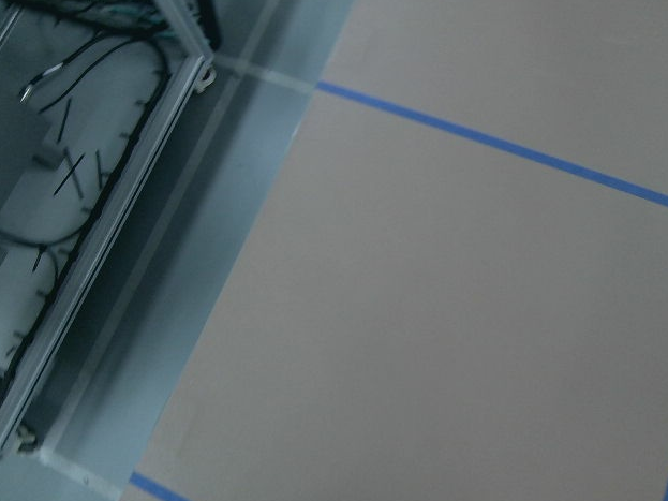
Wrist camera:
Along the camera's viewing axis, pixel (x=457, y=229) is four hundred forty millimetres out.
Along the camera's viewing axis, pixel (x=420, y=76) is four hundred seventy-seven millimetres out.
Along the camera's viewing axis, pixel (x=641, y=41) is four hundred sixty-four millimetres out.
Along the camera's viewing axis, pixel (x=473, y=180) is four hundred forty-nine millimetres out.
